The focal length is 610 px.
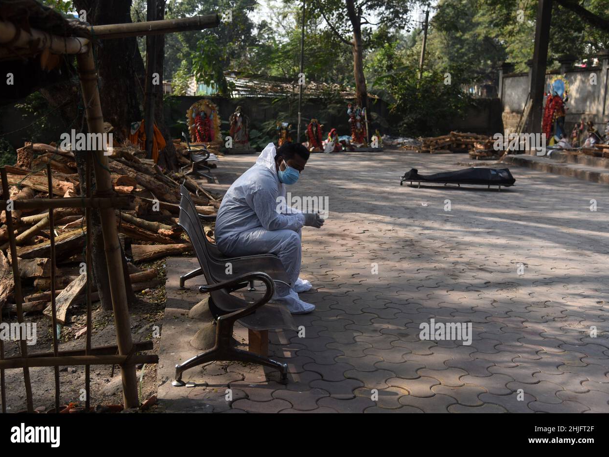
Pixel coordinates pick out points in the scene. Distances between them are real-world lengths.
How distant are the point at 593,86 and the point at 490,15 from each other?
10.6 m

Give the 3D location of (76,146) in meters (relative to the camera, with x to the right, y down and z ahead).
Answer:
(-1.51, -0.54, 4.02)

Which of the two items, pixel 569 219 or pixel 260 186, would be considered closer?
pixel 260 186

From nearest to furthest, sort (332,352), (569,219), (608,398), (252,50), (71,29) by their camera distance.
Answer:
(71,29)
(608,398)
(332,352)
(569,219)
(252,50)

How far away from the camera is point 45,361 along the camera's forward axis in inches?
132

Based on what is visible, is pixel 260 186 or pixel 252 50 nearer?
pixel 260 186

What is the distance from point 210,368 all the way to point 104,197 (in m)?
1.34

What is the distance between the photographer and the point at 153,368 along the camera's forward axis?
427 centimetres

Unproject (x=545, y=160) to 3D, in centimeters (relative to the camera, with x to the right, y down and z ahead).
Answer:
(741, -209, 1875)

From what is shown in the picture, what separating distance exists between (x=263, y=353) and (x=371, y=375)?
0.73 meters

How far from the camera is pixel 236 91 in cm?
2791

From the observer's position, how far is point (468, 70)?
44.6 meters

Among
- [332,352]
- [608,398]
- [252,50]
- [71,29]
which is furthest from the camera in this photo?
[252,50]

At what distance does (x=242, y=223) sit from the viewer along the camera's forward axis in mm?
5045

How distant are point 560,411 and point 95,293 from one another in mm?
4224

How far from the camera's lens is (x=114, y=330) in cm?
516

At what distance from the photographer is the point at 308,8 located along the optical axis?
86.5 ft

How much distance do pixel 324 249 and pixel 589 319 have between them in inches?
130

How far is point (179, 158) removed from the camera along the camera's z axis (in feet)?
49.3

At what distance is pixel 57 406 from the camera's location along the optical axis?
3444mm

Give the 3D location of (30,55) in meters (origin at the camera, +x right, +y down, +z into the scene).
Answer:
(-1.26, -0.79, 2.78)

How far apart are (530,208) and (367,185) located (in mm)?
4154
